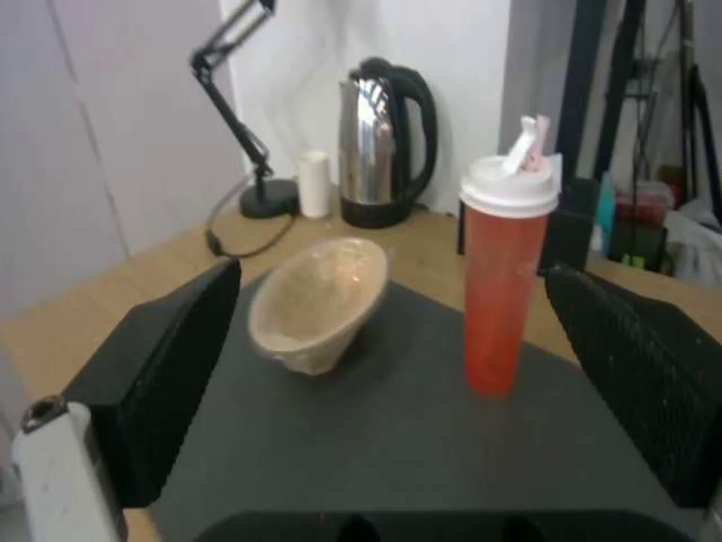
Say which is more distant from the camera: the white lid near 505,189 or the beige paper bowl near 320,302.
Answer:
The beige paper bowl
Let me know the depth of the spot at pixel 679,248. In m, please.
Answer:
1.524 meters
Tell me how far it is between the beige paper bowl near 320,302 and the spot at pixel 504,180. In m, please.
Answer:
0.286 meters
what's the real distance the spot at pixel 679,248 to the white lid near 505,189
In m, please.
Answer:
1.714 meters
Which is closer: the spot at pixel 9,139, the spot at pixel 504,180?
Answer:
The spot at pixel 504,180
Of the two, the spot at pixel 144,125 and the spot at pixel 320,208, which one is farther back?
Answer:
The spot at pixel 144,125
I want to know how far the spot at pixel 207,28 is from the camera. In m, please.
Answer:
1.040 meters
